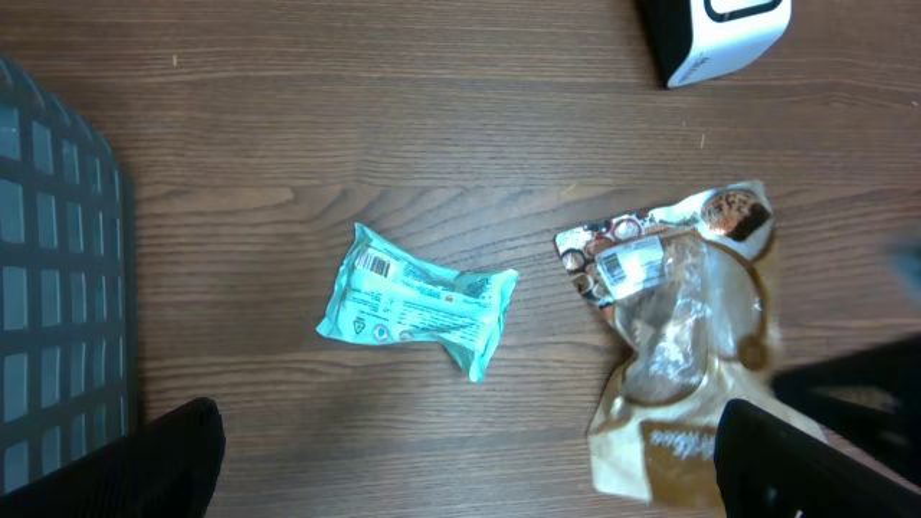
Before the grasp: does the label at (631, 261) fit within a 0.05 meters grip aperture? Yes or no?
Yes
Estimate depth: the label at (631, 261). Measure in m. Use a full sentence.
From where the picture was taken, the label at (631, 261) is about 0.389 meters away.
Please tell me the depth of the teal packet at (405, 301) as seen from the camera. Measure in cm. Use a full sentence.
The camera is separated from the teal packet at (405, 301) by 32.7 centimeters.
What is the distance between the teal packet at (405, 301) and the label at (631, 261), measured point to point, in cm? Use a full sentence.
The real-world distance between the teal packet at (405, 301) and the label at (631, 261) is approximately 19.2 centimeters.
